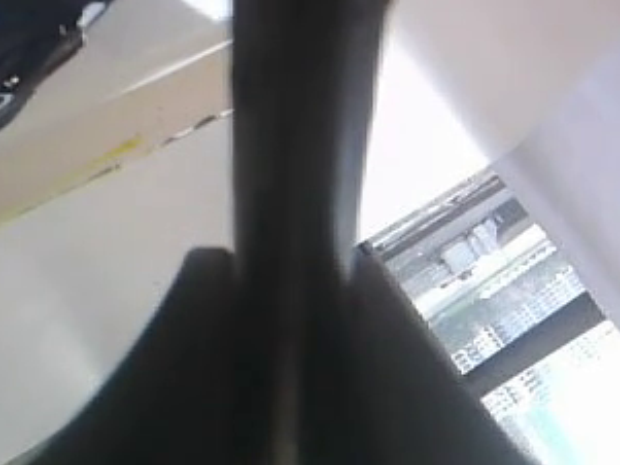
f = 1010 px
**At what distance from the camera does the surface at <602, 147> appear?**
0.635 metres.

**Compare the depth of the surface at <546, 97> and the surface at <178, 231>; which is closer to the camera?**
The surface at <178, 231>.

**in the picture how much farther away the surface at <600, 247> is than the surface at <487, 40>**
0.304 metres.

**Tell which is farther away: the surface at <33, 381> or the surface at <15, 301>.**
The surface at <33, 381>.

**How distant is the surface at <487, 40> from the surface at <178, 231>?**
0.136 metres.

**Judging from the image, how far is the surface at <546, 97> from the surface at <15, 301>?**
0.361 metres.

